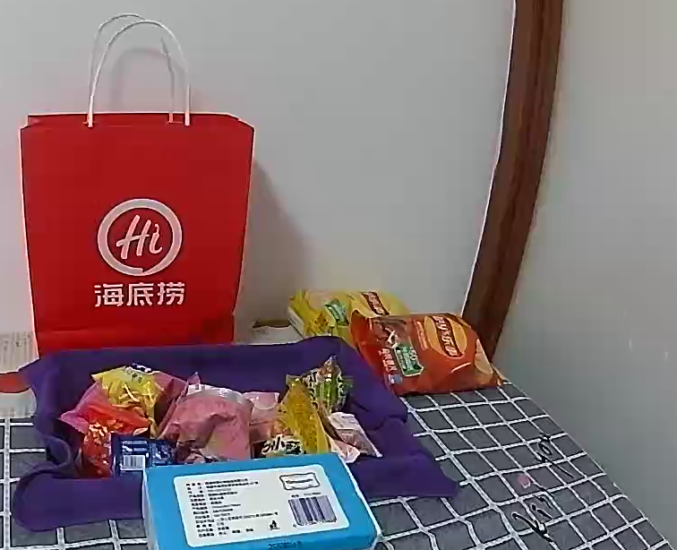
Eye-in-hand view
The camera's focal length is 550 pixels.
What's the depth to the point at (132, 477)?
368 mm
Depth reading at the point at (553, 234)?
836 mm
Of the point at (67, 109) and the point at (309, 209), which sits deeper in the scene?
the point at (309, 209)
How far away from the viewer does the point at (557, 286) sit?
831 mm
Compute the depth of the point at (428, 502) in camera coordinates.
473 mm
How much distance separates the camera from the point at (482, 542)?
435 mm
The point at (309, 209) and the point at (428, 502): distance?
421 mm
